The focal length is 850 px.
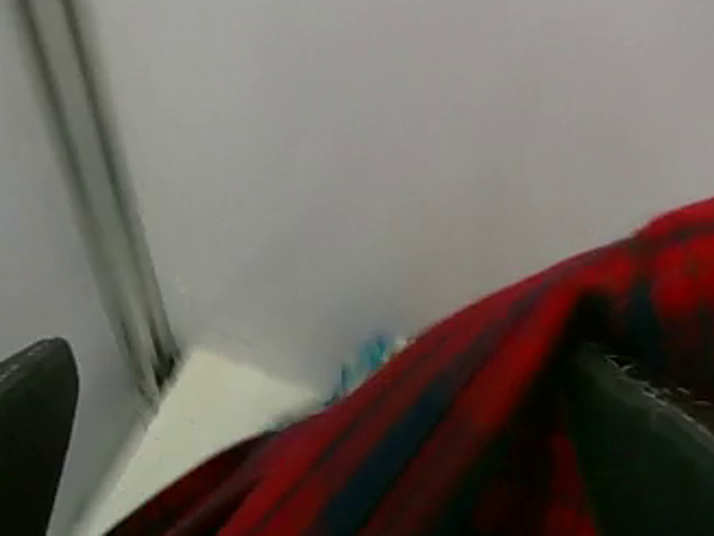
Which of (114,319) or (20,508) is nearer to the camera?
(20,508)

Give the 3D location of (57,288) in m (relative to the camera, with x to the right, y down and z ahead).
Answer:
(-0.204, 0.014, 0.572)

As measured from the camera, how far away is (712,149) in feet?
1.220

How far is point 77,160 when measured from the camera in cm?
52.2

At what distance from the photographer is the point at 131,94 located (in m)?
0.487

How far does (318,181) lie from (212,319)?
212 mm

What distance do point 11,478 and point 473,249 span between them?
38.1 cm

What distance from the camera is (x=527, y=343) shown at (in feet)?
0.410

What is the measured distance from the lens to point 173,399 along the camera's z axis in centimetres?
65.6

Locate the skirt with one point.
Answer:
[510, 465]

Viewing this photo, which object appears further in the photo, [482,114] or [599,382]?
[482,114]

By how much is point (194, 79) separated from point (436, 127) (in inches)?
5.37

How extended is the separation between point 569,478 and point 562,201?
307 millimetres

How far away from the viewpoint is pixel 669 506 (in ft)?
0.357

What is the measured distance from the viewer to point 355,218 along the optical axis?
49.8 cm

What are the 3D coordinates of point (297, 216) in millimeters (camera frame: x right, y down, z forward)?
(-37, -31, 516)

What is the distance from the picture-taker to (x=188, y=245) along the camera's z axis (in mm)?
585

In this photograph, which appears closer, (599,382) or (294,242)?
(599,382)
